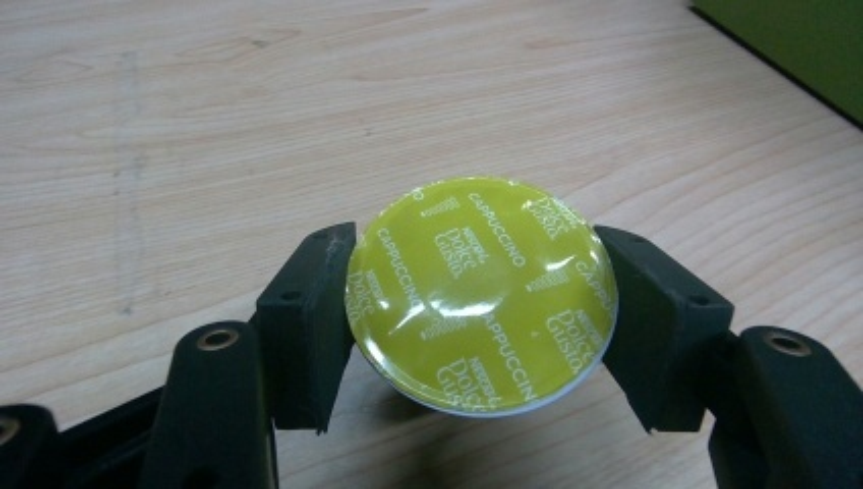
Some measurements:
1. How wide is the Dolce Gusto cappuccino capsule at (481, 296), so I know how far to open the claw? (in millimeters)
Something like 48 mm.
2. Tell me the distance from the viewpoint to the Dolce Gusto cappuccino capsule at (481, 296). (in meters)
It's roughly 0.075 m from the lens.
